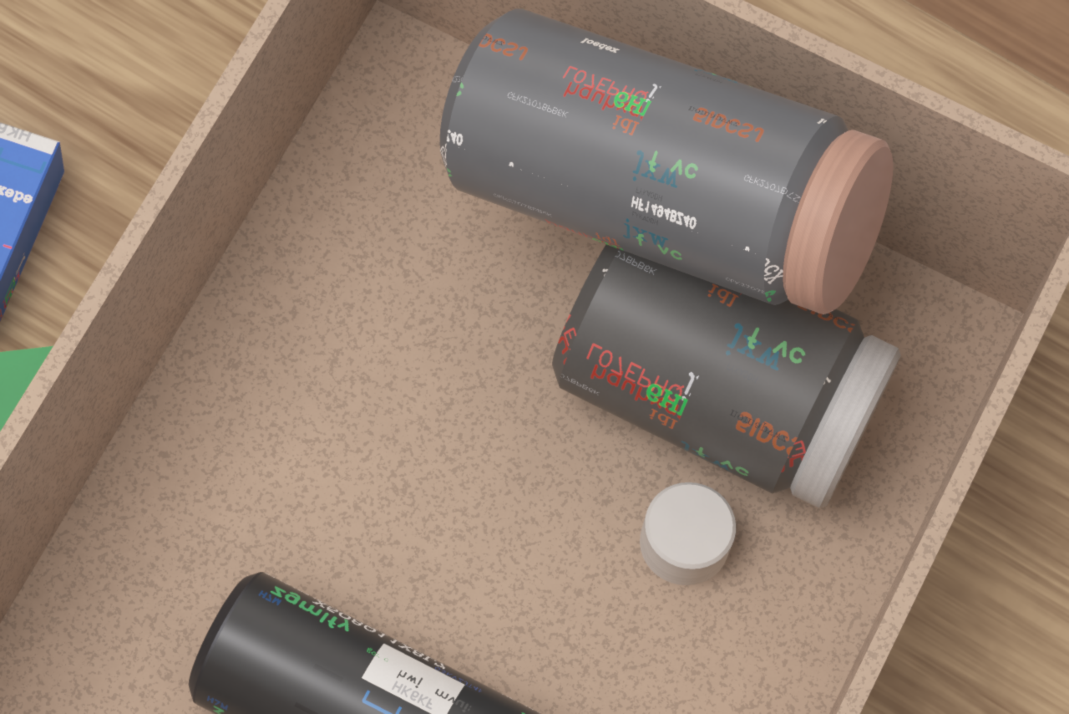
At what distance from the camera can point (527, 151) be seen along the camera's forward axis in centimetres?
113.8

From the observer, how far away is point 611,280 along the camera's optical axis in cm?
116.9

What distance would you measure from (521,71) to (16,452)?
8.82 inches

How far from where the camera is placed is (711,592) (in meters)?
1.202

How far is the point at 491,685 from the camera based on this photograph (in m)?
1.182

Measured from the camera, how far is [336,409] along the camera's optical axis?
4.000 ft

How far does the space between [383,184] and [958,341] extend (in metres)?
0.233

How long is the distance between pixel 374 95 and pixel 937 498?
28.3 centimetres

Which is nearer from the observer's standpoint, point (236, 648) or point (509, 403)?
point (236, 648)

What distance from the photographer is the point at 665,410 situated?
1.175 meters

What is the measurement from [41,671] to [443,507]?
0.161 metres

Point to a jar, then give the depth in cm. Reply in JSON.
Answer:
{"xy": [666, 160], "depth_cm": 111.9}

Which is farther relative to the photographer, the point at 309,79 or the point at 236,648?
the point at 309,79

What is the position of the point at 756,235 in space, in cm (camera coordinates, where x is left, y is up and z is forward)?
(-7.7, 4.2, 110.9)

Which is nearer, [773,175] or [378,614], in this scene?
[773,175]

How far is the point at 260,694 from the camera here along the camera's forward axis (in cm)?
112.8

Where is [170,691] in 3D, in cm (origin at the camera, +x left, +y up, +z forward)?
(13.3, -12.2, 117.3)

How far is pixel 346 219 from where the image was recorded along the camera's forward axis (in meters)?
1.249
